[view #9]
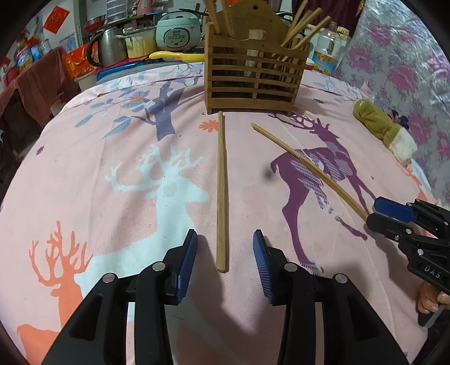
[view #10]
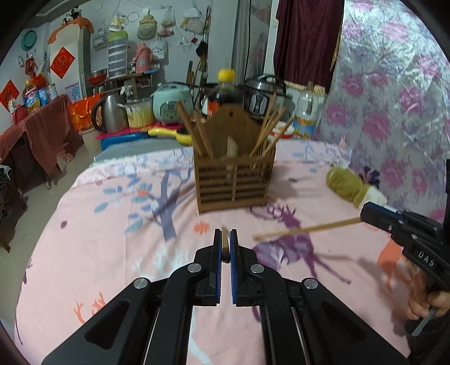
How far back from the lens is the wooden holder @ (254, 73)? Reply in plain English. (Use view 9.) Roughly 19.6 centimeters from the viewpoint.
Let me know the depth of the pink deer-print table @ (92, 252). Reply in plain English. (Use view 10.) That's 22.8 centimeters.
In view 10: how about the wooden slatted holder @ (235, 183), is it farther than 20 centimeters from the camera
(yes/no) yes
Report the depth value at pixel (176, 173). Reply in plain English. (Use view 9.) I'd say 15.9 centimeters.
